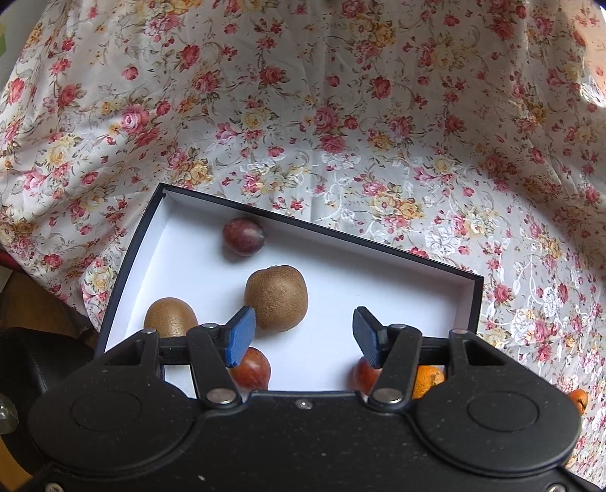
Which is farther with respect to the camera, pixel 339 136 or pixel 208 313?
pixel 339 136

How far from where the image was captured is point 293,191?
11.45 inches

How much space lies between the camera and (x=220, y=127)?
0.959 ft

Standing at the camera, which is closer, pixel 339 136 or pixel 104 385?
pixel 104 385

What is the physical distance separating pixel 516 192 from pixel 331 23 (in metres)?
0.309

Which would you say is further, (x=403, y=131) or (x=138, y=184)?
(x=403, y=131)

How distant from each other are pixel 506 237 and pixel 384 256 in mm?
178

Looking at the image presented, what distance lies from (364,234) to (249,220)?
0.362 ft

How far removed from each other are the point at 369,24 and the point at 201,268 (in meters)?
0.294

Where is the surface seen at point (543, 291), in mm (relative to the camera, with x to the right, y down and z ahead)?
(294, 55, 256)

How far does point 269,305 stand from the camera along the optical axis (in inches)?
8.36

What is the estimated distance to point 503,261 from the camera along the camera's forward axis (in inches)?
10.58

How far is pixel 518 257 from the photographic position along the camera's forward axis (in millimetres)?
270

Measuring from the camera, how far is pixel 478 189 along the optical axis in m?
0.299

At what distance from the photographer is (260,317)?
21.4 cm

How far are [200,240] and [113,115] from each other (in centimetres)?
15.1

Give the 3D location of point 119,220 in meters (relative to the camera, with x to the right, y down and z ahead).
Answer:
(-0.213, -0.030, 0.272)

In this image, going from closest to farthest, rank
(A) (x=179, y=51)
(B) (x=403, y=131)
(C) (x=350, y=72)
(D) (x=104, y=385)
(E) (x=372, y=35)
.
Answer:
(D) (x=104, y=385)
(A) (x=179, y=51)
(E) (x=372, y=35)
(C) (x=350, y=72)
(B) (x=403, y=131)

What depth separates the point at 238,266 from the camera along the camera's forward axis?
0.858ft

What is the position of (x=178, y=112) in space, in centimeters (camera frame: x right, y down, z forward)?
(-12.8, -13.5, 24.1)

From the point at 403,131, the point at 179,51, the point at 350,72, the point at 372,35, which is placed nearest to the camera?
the point at 179,51

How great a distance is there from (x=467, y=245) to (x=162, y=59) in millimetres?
350

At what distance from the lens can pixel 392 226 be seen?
27.7 centimetres
